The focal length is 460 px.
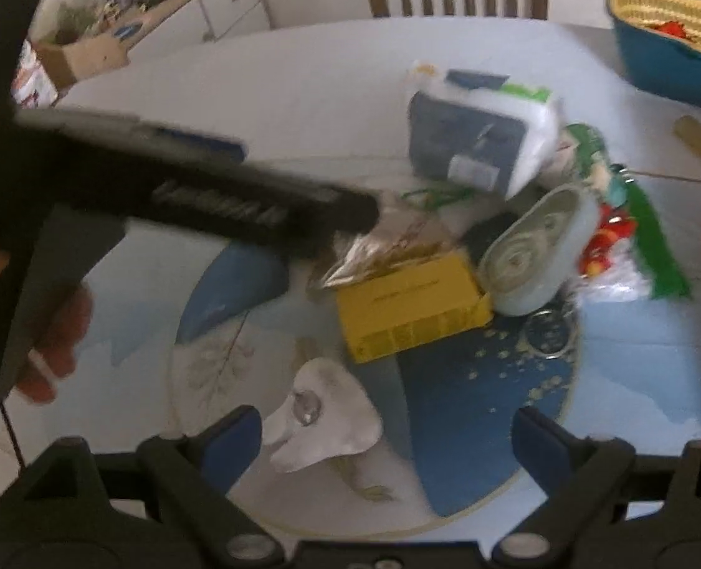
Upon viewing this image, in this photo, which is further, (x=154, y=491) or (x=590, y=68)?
(x=590, y=68)

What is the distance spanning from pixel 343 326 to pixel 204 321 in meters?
0.113

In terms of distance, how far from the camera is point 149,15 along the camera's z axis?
2.674 feet

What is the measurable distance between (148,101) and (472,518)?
59.8cm

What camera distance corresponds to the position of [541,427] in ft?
0.342

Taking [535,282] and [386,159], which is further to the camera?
[386,159]

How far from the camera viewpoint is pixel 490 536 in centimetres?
18.2

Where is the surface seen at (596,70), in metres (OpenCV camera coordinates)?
(0.241, -0.220, 0.385)

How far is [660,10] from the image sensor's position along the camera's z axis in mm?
362

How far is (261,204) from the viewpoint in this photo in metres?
0.132

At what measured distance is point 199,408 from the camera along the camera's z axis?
0.841 feet

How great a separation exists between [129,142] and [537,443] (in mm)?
132

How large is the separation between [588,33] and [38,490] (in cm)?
59.9

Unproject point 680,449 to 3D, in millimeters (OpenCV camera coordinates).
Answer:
(164, 82, 179)

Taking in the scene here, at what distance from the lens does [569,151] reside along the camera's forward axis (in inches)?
10.31

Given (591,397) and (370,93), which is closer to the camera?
(591,397)

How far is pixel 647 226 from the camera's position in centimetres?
23.3

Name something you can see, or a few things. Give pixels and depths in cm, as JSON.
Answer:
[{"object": "grey correction-tape dispenser", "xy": [537, 248], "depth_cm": 23.1}, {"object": "yellow box", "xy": [415, 310], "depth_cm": 22.8}, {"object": "white shell", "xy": [325, 422], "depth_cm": 20.8}, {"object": "round blue mat", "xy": [462, 409], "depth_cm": 22.3}]
